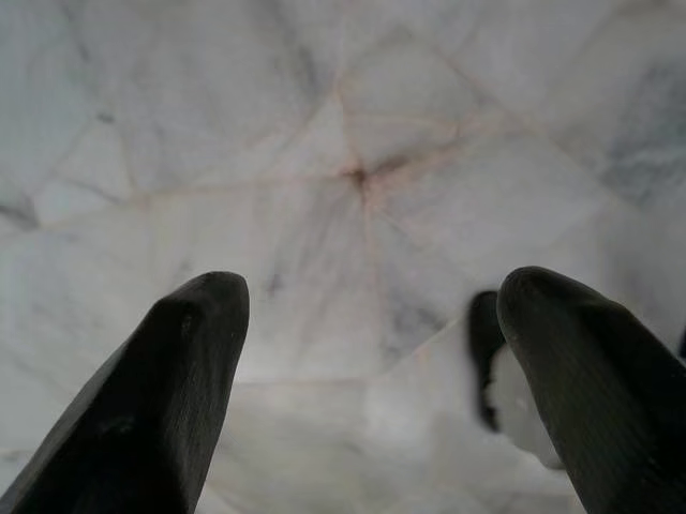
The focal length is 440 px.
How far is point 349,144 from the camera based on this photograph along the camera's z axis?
0.69m

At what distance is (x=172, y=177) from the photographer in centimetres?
76.6

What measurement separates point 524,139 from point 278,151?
38.7 cm

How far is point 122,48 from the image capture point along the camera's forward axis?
2.758 feet

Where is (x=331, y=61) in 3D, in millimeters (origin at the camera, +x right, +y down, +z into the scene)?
(-22, -320, 705)

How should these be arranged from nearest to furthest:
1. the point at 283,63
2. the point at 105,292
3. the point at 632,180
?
the point at 632,180, the point at 283,63, the point at 105,292

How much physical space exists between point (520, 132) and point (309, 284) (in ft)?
1.31

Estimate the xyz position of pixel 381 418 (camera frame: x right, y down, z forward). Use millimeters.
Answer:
(55, 251, 672)

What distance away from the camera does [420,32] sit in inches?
26.73

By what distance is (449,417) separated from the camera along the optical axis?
654mm

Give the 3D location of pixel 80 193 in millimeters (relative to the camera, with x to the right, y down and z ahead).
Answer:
(-508, -123, 827)

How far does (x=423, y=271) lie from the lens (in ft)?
2.19

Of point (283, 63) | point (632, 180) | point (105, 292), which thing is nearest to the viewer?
point (632, 180)

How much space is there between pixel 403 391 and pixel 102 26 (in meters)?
0.90

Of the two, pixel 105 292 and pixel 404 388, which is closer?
pixel 404 388

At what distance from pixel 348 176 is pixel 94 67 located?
1.893 ft

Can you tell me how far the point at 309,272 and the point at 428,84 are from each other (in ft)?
1.15

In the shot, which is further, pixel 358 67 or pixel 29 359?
pixel 29 359

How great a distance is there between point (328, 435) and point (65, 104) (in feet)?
2.64

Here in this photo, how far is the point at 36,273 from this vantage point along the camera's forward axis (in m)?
0.84

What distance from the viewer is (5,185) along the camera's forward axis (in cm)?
86.1

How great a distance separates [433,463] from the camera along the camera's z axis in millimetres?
657
